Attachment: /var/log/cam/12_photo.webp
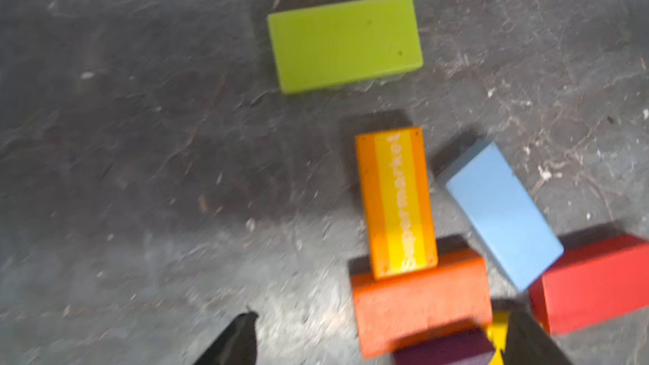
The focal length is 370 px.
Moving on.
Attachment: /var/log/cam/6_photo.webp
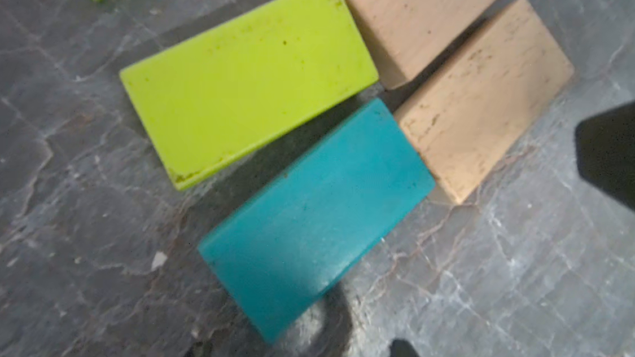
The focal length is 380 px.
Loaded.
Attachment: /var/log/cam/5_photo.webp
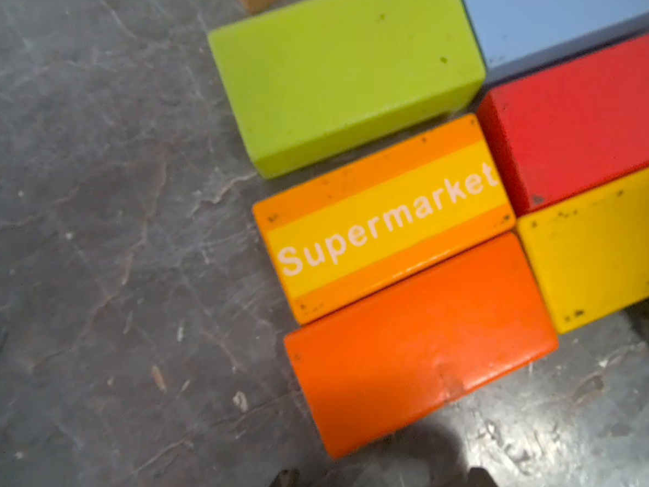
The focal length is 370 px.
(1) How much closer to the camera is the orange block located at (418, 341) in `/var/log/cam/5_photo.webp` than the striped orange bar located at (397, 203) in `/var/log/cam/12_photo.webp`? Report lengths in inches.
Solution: 3
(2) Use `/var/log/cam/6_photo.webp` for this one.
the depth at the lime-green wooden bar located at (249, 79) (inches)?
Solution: 4
